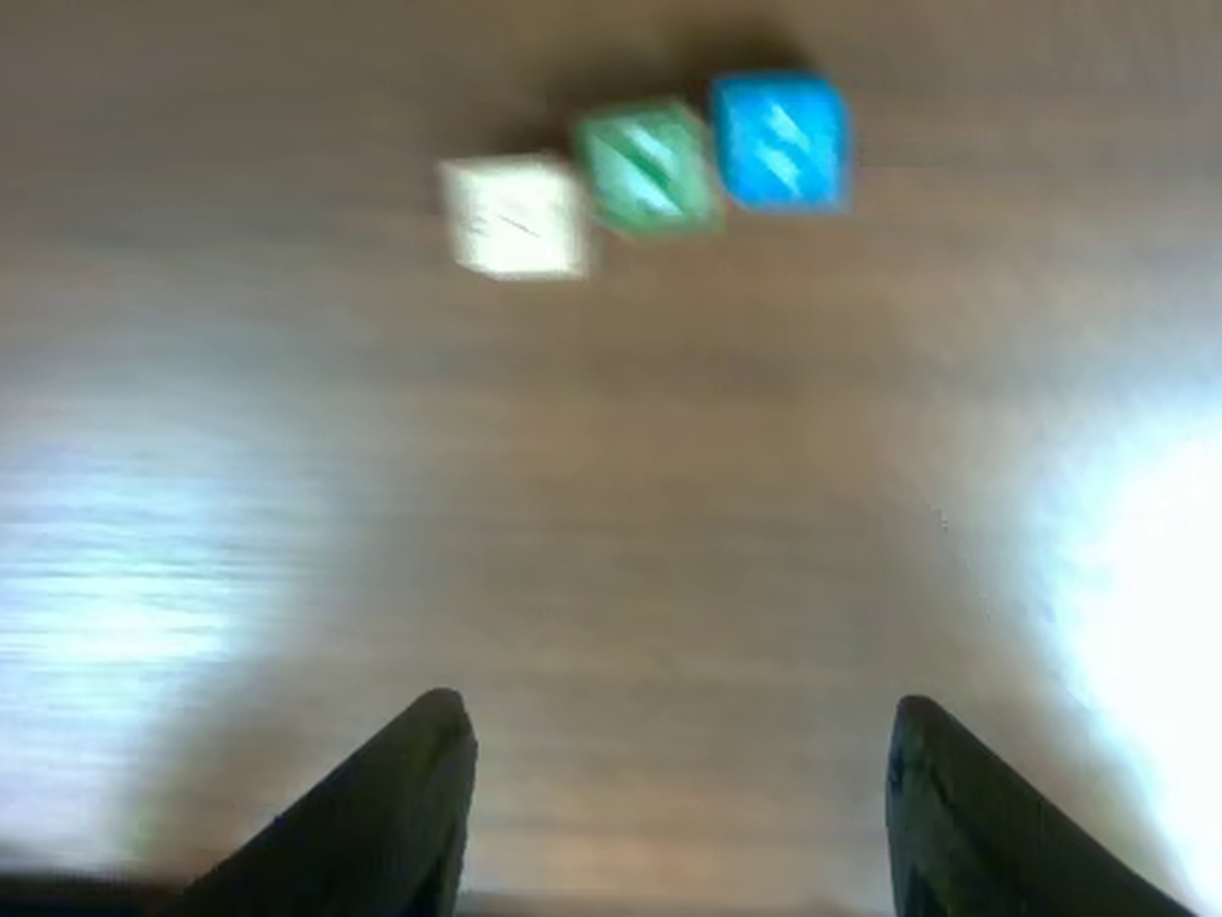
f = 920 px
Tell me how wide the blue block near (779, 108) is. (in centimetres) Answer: Close to 3.6 cm.
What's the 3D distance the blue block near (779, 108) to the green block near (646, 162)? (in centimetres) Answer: About 4.0 cm, straight-line.
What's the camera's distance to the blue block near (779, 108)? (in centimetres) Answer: It's 24.8 cm away.
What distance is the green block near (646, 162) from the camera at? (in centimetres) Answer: It's 25.8 cm away.
